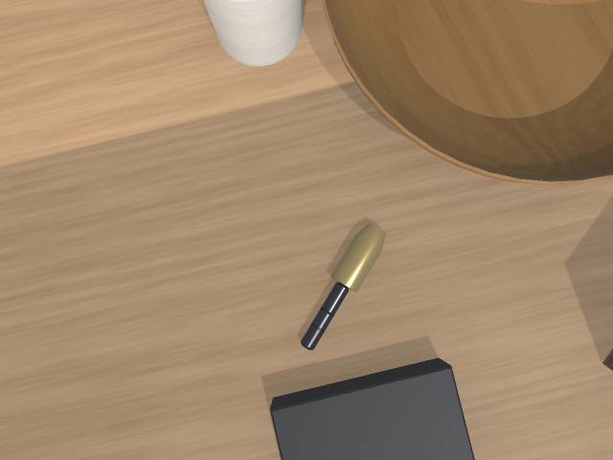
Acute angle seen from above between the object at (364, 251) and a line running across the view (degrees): 59
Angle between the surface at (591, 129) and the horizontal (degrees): 44
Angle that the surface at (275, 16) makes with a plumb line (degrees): 0
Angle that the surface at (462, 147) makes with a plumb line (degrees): 40
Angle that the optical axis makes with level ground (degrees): 86
